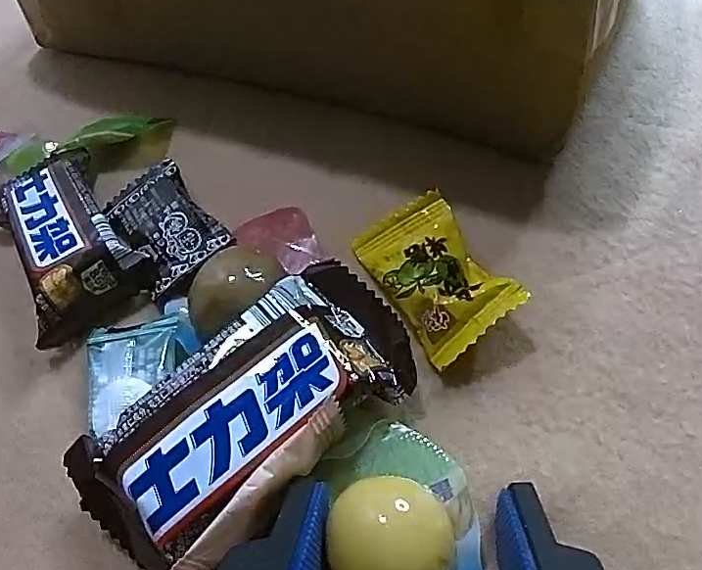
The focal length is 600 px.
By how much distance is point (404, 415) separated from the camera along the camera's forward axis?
0.444ft

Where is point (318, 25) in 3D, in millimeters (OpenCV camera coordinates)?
(-11, -76, 166)

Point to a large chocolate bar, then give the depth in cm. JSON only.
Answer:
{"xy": [236, 437], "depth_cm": 11.4}

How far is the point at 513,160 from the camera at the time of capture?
0.587ft

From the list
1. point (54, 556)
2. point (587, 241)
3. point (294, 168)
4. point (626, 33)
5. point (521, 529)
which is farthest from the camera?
point (626, 33)

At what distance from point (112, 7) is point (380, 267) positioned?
149mm

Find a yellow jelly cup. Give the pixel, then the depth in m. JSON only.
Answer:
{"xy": [393, 554], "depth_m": 0.101}

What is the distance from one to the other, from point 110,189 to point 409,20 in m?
0.111

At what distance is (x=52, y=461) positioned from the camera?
13.7cm

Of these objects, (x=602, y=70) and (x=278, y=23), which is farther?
(x=602, y=70)

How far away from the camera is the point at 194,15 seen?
185 mm

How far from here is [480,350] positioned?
0.143 metres

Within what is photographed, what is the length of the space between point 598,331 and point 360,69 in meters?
0.103

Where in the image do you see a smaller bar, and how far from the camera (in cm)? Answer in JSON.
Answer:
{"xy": [55, 246], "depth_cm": 15.1}

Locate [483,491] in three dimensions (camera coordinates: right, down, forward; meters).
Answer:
(0.028, 0.044, 0.123)

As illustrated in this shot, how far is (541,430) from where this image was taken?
0.130m

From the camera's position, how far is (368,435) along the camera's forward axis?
12.7 cm

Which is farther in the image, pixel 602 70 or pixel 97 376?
pixel 602 70

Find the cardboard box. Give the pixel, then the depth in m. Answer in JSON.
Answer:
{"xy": [324, 30], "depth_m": 0.167}

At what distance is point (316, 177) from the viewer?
182 millimetres

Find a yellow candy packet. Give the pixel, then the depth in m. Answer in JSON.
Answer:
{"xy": [437, 280], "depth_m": 0.145}

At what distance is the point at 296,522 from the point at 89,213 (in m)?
0.107
